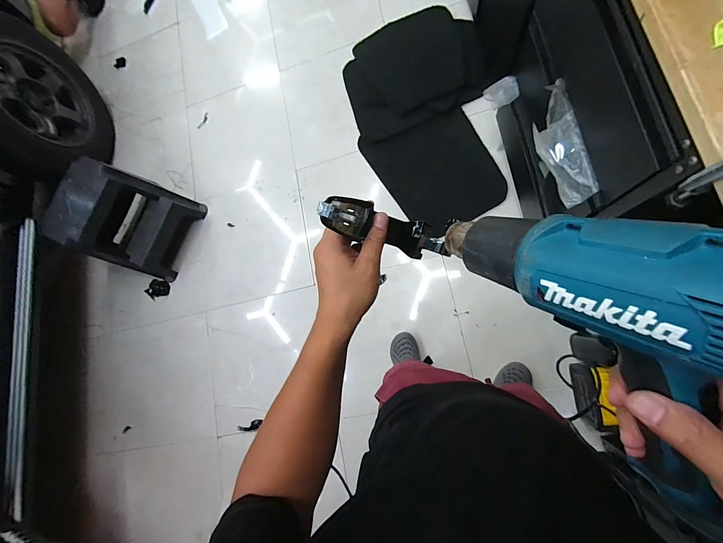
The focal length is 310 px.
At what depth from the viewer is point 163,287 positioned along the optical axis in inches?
61.03

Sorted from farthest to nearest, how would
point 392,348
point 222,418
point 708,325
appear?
point 222,418
point 392,348
point 708,325

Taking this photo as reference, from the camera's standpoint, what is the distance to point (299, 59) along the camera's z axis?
155.5 centimetres

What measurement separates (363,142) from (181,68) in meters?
1.143

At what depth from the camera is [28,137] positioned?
1207mm

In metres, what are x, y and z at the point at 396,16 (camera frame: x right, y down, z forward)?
(0.167, -1.225, 1.494)

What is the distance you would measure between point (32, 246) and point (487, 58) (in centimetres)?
204.8

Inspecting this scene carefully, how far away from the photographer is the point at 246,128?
5.840 feet

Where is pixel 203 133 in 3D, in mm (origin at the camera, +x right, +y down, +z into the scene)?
(-840, -732, 1643)

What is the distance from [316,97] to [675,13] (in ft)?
4.542

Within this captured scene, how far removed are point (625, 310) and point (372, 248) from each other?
7.83 inches

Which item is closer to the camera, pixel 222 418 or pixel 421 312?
pixel 421 312

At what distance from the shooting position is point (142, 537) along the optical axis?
1473mm

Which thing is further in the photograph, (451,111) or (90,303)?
(90,303)

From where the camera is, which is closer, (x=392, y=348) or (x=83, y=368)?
(x=392, y=348)

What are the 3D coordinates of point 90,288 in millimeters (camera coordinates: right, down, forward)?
(-1393, 89, 1591)

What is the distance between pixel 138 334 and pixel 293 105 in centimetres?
139.8

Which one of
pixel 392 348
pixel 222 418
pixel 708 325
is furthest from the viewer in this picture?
pixel 222 418

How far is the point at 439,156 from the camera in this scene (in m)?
1.346

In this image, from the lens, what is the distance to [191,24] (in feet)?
5.615

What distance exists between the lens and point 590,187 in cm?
74.9

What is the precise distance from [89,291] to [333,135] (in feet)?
4.896

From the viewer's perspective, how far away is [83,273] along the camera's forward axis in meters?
1.549
